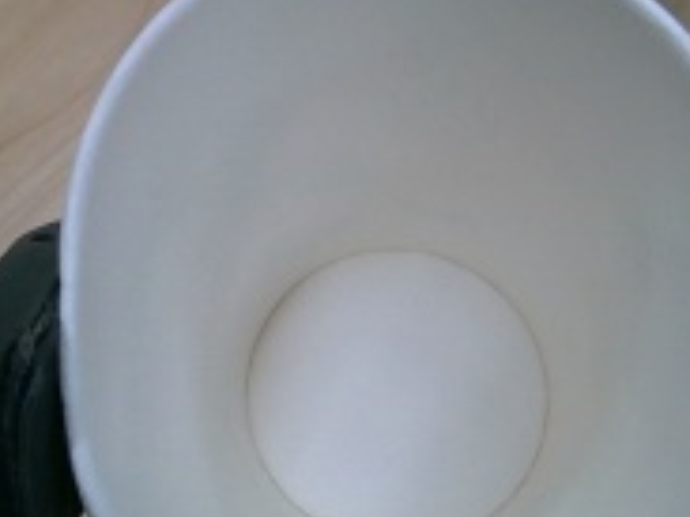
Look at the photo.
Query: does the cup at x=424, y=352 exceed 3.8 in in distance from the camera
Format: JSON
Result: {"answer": true}
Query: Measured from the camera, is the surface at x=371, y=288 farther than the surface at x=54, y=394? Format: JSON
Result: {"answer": true}
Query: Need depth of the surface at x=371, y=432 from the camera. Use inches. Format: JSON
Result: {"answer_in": 4.9}
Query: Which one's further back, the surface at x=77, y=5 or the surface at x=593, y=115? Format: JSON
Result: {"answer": "surface at x=77, y=5"}
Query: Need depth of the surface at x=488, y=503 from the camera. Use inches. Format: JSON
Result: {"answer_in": 4.7}
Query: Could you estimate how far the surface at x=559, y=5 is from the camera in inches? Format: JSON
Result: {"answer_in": 3.4}
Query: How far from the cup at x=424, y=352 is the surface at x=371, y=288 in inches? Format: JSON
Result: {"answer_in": 0.5}
